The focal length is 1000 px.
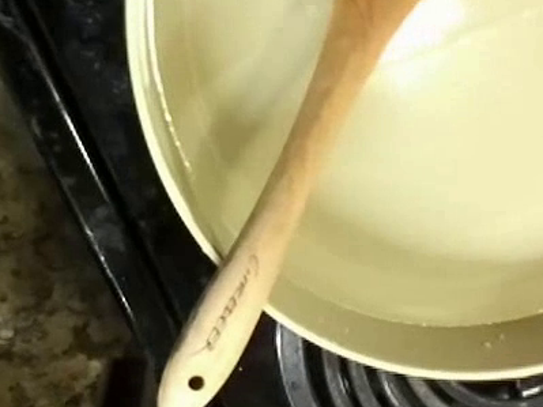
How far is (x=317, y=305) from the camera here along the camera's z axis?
1.321ft

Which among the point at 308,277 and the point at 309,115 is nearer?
the point at 309,115

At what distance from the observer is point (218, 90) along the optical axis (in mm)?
390

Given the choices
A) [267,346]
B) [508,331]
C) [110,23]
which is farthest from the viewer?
[267,346]

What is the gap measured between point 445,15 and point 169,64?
0.392ft

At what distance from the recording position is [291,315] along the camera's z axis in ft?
1.24

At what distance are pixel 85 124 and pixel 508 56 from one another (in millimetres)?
174

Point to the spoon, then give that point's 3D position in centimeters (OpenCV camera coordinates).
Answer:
[320, 101], at (1.7, -3.5, 35.0)

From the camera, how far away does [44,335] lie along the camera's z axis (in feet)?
1.60

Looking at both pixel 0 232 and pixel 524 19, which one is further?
pixel 0 232

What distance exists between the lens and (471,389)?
46.3 centimetres

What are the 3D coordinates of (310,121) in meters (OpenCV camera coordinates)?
(0.013, -0.028, 0.348)

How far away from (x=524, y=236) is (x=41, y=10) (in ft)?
0.73

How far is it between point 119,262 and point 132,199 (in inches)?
1.06

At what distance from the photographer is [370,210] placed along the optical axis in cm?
42.3

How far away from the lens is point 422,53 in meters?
0.41

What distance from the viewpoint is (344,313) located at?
411mm

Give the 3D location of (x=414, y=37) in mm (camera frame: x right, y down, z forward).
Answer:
(57, -66, 409)
